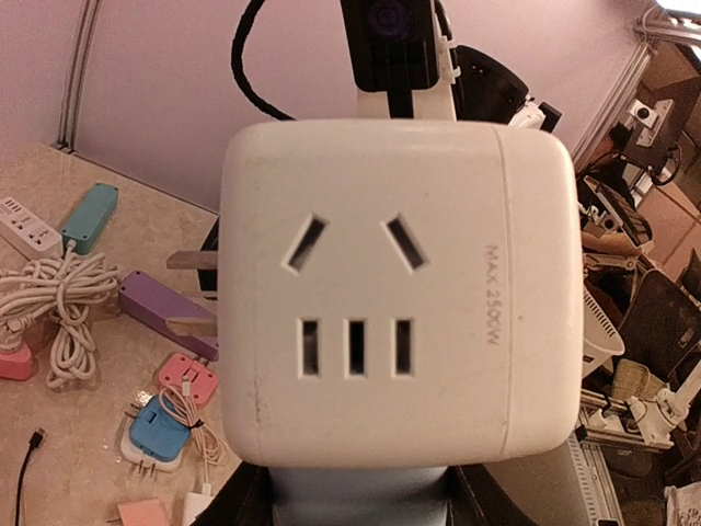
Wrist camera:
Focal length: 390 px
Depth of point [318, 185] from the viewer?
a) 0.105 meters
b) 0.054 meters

b

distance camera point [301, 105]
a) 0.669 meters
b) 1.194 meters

a

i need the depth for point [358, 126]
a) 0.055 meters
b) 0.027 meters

a

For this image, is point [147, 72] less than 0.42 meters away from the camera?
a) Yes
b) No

b

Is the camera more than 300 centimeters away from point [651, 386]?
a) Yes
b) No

b

